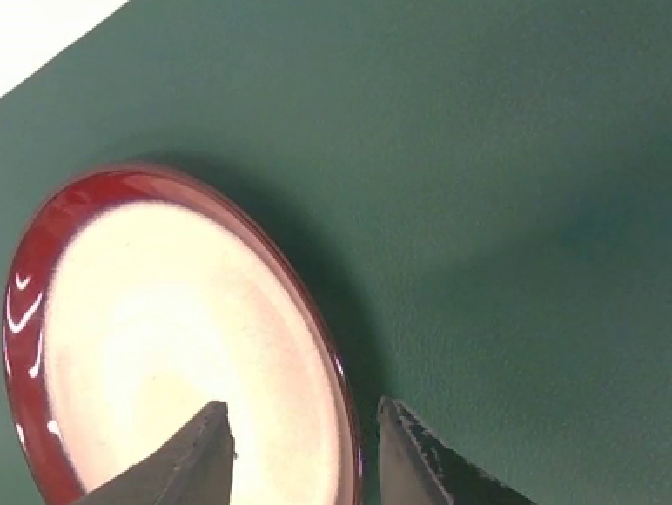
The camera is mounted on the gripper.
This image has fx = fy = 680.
Only counting the approach direction, the plate near (154, 307) is forward of the fingertip plane by 11 cm.
Only counting the approach direction, the placemat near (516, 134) is forward of the fingertip plane by 9 cm.
With the gripper as reference, the placemat sits to the right.
Compared with the fingertips, the plate near (154, 307) sits off to the side by 6 cm left.
